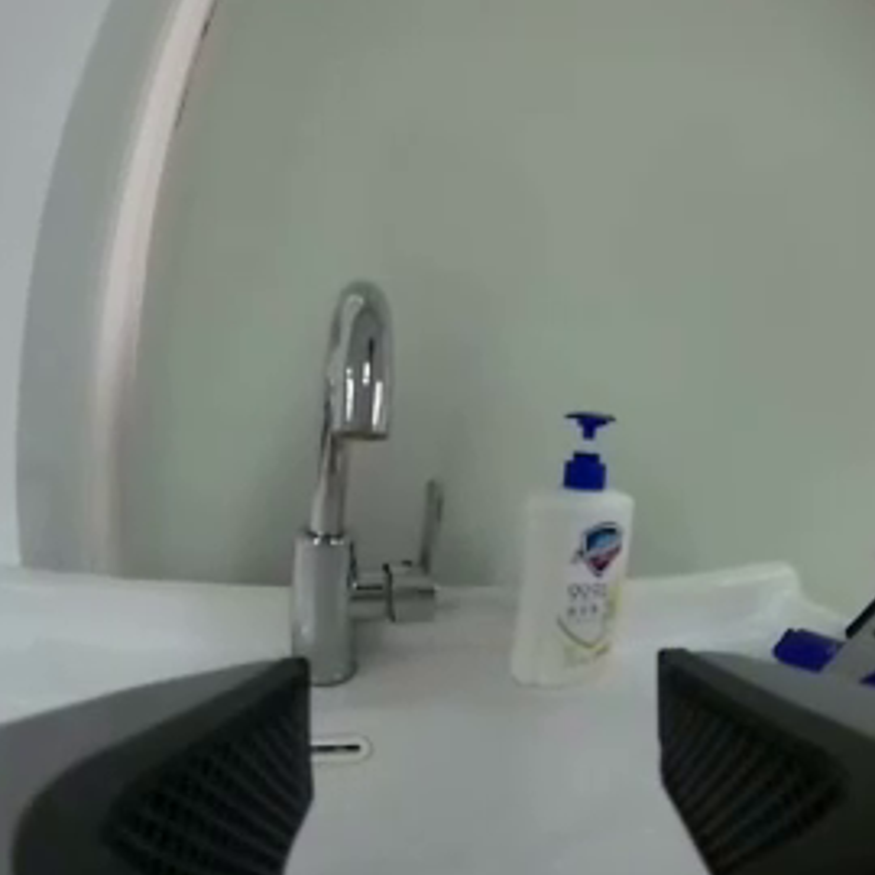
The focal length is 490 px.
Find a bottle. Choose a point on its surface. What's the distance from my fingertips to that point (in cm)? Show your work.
Where the fingertips would meet: at (514, 652), depth ≈ 11.0 cm
Bottle: at (578, 533), depth ≈ 32.0 cm
Ahead = object depth - fingertip depth = 32.0 - 11.0 = 21.0 cm
Right of the fingertips ≈ 5.7 cm
Down from the fingertips ≈ 1.7 cm
Straight-line distance = √(ahead² + right² + down²) = √(21.0² + 5.7² + 1.7²) = 21.8 cm
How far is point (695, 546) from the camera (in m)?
0.62
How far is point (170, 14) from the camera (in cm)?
40.1
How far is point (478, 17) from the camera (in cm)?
52.3
